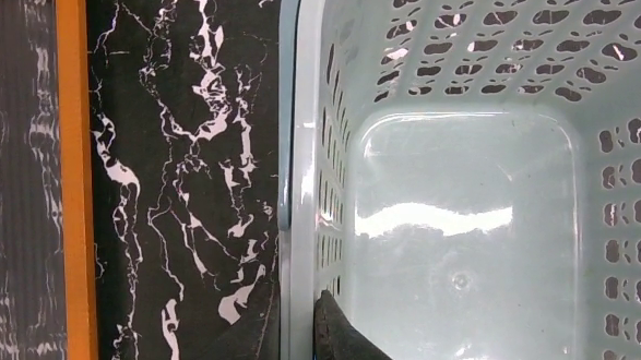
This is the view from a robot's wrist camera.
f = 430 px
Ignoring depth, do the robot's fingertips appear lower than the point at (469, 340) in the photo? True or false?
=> False
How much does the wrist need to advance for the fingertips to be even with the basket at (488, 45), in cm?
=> Approx. 12.8 cm
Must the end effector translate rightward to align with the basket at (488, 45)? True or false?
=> True
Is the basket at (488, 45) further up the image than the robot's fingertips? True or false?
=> True
